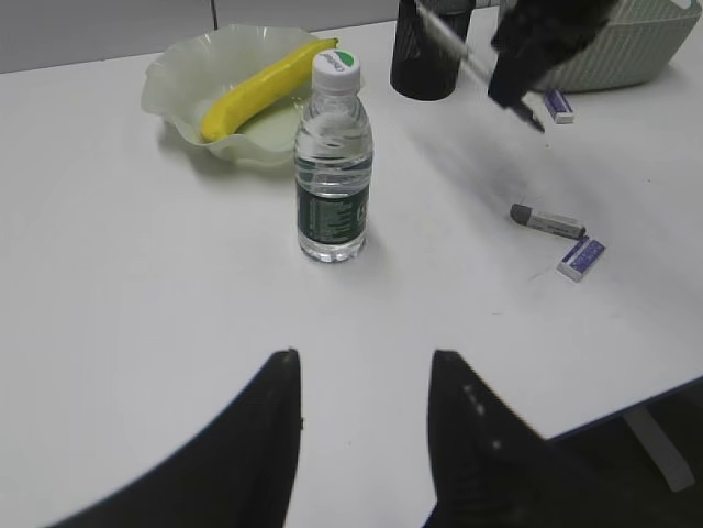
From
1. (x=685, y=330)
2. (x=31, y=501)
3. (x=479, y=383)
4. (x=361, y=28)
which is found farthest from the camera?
(x=361, y=28)

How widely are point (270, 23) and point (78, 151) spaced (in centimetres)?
29.1

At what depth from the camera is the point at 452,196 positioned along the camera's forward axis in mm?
514

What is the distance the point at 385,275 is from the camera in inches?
17.60

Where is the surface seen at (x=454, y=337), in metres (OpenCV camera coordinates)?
(0.078, 0.071, 0.411)

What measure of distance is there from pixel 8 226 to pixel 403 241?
1.100ft

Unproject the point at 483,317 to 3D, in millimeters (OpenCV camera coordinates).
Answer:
(103, 58, 425)

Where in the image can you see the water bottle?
[333, 165]

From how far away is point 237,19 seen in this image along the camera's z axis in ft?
2.171

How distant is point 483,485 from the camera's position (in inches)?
2.99

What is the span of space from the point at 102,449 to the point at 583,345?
34.4 cm

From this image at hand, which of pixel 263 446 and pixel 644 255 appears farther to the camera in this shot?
pixel 644 255

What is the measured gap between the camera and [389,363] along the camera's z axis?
39.3 cm

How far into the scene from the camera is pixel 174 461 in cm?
7.6

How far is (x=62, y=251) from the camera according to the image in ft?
1.459

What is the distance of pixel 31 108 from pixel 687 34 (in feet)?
2.296

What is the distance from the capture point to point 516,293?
44.3 centimetres

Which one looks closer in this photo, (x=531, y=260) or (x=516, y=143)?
(x=531, y=260)
